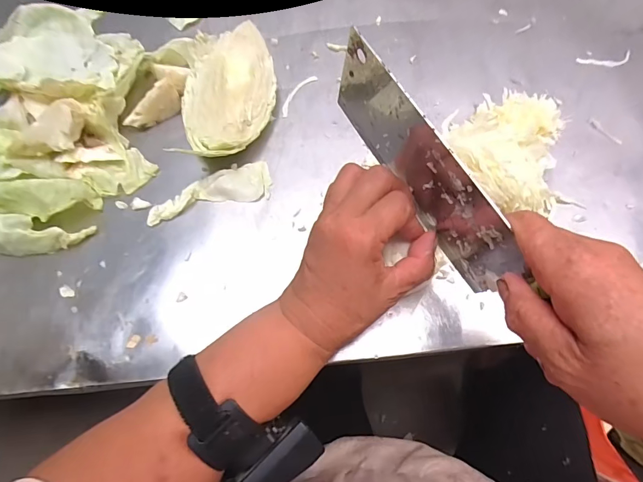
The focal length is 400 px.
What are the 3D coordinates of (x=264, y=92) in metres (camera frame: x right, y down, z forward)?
(-0.054, -0.142, 0.379)

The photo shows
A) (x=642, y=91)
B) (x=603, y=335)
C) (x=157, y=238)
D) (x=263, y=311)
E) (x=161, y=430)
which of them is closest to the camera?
(x=603, y=335)

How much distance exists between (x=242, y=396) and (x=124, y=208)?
0.711ft

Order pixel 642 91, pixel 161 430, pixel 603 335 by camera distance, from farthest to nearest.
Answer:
1. pixel 642 91
2. pixel 161 430
3. pixel 603 335

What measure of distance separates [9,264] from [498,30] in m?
0.538

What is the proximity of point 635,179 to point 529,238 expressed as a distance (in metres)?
0.240

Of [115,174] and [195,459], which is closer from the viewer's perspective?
[195,459]

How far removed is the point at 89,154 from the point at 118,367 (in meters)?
0.199

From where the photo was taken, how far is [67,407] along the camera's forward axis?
39.04 inches

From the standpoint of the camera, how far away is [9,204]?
0.337m

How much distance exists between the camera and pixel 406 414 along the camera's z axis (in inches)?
39.24

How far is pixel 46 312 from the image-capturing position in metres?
0.319

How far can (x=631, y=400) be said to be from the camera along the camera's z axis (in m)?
0.161

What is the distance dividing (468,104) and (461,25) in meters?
0.117

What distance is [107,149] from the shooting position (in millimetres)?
381

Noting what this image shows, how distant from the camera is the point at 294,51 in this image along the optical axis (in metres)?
0.448

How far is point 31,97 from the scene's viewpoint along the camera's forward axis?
38.1 centimetres

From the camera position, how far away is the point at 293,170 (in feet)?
1.236

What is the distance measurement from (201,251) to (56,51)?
0.332m

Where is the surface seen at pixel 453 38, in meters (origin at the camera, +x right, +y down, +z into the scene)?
(0.146, -0.224, 0.441)

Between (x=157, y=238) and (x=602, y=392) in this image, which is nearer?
(x=602, y=392)

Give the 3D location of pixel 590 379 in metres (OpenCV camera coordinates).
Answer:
(0.116, 0.060, 0.171)

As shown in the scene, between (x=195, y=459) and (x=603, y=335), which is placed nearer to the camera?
(x=603, y=335)
